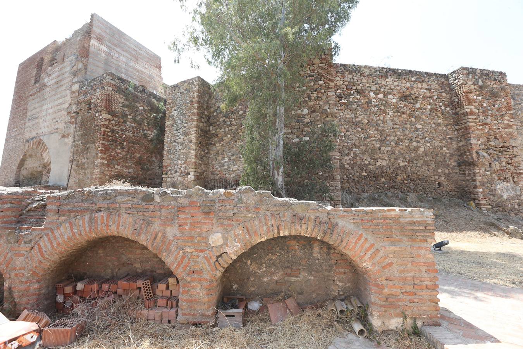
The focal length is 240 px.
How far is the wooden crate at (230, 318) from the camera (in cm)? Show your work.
Opposite edges: (216, 318), (243, 318)
Actual size ≈ 36.9 cm
Size in the image = 243 - 216 = 27 px
Depth = focal length · actual size / size in the image = 240 · 36.9 / 27 = 328.0 cm
